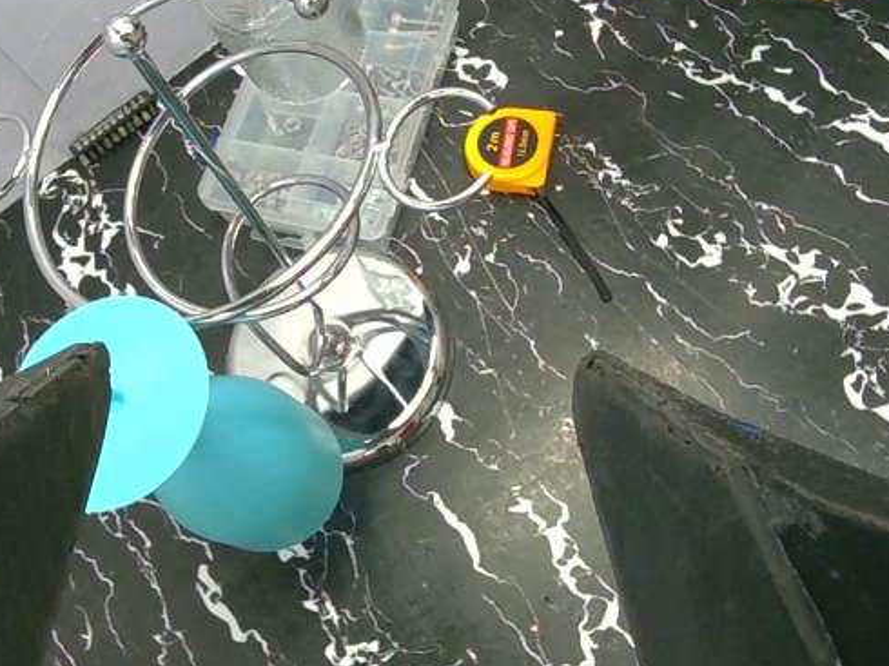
How far is the chrome stand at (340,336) from where the fingertips are? A rough figure will do.
Answer:
approx 34 centimeters
With 58 centimeters more along my pointing direction, would I still be short of the yellow tape measure at (510,138)? Yes or no?
Answer:
no
left or right of the gripper, the yellow tape measure at (510,138)?
Answer:
Easy: right.
